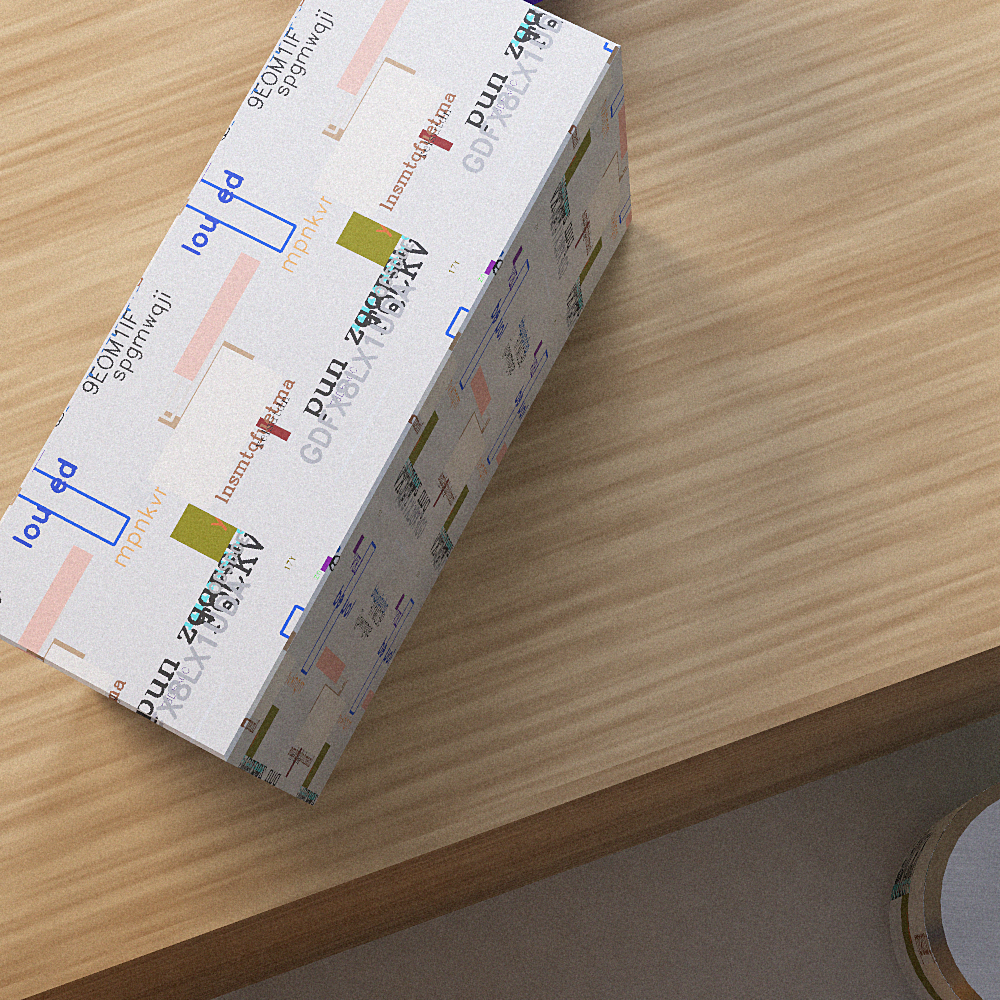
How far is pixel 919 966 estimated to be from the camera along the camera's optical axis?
0.638 metres

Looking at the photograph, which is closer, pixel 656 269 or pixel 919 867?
pixel 656 269

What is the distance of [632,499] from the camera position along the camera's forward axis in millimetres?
516

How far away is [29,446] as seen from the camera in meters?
0.530

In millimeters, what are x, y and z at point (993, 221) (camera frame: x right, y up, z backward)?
(115, 65, -524)

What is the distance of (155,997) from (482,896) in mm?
113

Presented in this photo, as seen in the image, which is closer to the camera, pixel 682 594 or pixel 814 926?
pixel 682 594

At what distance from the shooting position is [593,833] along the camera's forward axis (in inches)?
24.00

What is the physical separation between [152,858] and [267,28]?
20.2 centimetres

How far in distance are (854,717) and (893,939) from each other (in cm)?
16.5

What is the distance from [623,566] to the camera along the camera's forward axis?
513 mm

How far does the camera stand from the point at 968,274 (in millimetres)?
521

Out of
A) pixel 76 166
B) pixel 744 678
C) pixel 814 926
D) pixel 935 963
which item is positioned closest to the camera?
pixel 744 678

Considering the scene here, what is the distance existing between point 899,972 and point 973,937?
0.363 ft

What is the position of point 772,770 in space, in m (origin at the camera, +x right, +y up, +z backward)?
(0.075, -0.074, -0.615)

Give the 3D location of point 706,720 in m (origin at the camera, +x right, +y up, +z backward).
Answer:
(0.046, -0.050, -0.504)

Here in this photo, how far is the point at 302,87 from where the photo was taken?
1.428ft

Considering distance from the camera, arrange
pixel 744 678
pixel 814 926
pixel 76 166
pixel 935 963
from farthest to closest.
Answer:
pixel 814 926, pixel 935 963, pixel 76 166, pixel 744 678

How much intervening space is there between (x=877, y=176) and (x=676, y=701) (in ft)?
0.438

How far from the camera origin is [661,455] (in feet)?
1.699

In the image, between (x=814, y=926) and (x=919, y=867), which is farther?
(x=814, y=926)

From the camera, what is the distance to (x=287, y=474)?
0.419 metres

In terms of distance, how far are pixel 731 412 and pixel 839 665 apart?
0.064 m
